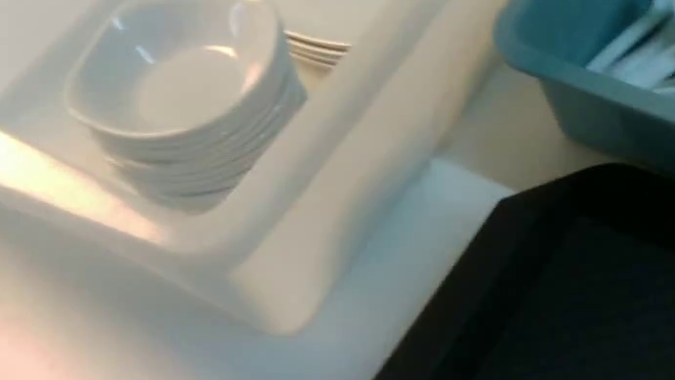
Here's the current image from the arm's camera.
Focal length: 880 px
Estimate the distance from the camera to pixel 219,379.
Approximately 20.0 in

What's the depth of pixel 556,313 in this frame?
Approximately 18.9 in

For pixel 39,6 and pixel 424,205, whose distance to the camera is larger?
Pixel 39,6

I'd like the distance from the camera to pixel 209,89.
Approximately 21.4 in

Depth estimate for pixel 204,16, please.
Approximately 22.6 in

does pixel 402,296 exceed 30 in in distance from the camera
No

What's the as-the-crow-flies distance from pixel 556,313 to pixel 424,205?
Approximately 4.5 in

